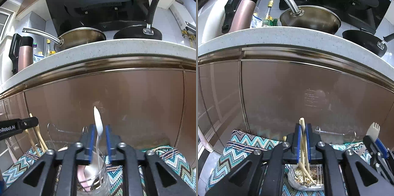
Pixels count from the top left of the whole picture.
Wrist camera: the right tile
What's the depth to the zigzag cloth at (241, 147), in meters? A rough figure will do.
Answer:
0.23 meters
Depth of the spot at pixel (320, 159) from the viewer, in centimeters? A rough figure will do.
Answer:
6 centimeters
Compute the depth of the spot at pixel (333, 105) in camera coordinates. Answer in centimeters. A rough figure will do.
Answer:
24 centimeters
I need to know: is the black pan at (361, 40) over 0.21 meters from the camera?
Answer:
Yes
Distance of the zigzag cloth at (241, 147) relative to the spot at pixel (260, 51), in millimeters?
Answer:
288 millimeters
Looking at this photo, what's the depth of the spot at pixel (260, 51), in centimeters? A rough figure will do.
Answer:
19 centimeters
